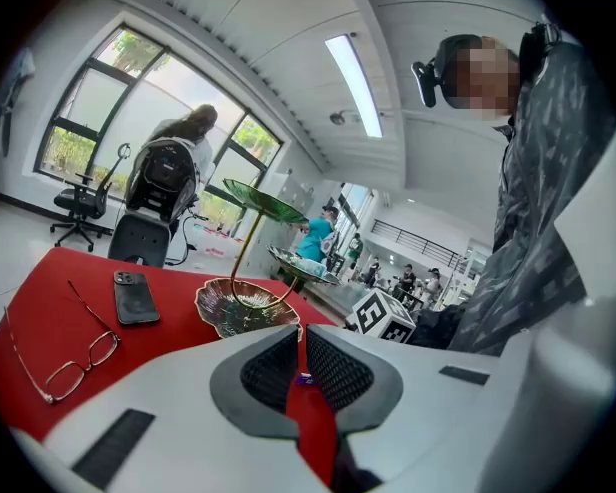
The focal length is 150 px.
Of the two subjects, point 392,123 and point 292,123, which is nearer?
point 392,123

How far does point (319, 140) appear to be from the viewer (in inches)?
107.12

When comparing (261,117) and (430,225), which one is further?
(430,225)

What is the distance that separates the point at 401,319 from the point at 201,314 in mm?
318

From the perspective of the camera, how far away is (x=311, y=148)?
2.916 metres

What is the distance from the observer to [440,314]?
0.693 feet

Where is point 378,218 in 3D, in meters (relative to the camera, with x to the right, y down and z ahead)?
(2.258, -0.902, 4.588)

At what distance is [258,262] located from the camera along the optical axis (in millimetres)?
2719

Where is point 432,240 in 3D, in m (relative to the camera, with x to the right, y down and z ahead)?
(3.516, -0.181, 3.611)

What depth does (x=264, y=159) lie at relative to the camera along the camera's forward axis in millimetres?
2721

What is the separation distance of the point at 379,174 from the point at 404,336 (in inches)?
129.48

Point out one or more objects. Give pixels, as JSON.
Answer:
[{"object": "dark phone", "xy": [134, 297]}]

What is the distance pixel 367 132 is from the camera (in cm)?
159.6

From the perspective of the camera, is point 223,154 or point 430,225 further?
point 430,225

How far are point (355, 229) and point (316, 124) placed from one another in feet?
9.644

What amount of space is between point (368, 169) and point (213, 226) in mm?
3295

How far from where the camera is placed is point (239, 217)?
284.3 centimetres

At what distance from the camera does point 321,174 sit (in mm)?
3572
